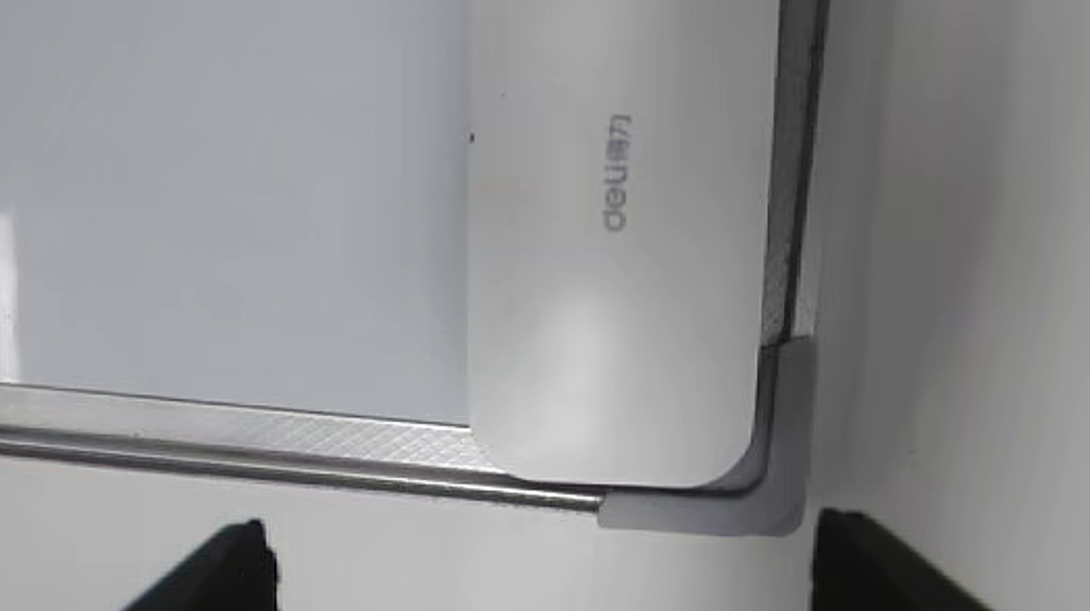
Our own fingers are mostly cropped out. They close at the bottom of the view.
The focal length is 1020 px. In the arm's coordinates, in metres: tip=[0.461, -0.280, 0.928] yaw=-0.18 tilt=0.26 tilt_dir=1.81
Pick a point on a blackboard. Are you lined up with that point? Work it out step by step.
Blackboard: pixel (171, 142)
Where the gripper would land: (578, 399)
Error right in the image: about -0.102 m
Error up in the image: about 0.056 m
Image right, in the arm's axes = (cos(yaw), sin(yaw)) = (cos(-0.18), sin(-0.18)) = (0.984, -0.179)
Image up, in the arm's axes = (-sin(yaw), cos(yaw)) = (0.179, 0.984)
Move = error right * image right + error up * image up = -0.102 * (0.984, -0.179) + 0.056 * (0.179, 0.984) = (-0.090, 0.073) m
Target = tip + move = (0.461, -0.280) + (-0.090, 0.073) = (0.371, -0.207) m
Distance to move = sqrt((-0.090)^2 + 0.073^2) = 0.116 m
Lined up (within 0.02 m)? 0.116 >= 0.02, so no
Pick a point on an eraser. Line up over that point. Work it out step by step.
Eraser: pixel (625, 183)
Where the gripper would land: (578, 399)
Error right in the image: about 0.009 m
Error up in the image: about 0.046 m
Image right, in the arm's axes = (cos(yaw), sin(yaw)) = (cos(-0.18), sin(-0.18)) = (0.984, -0.179)
Image up, in the arm's axes = (-sin(yaw), cos(yaw)) = (0.179, 0.984)
Move = error right * image right + error up * image up = 0.009 * (0.984, -0.179) + 0.046 * (0.179, 0.984) = (0.017, 0.044) m
Target = tip + move = (0.461, -0.280) + (0.017, 0.044) = (0.478, -0.236) m
Distance to move = sqrt(0.017^2 + 0.044^2) = 0.047 m
Lined up already (within 0.02 m)? 0.047 >= 0.02, so no
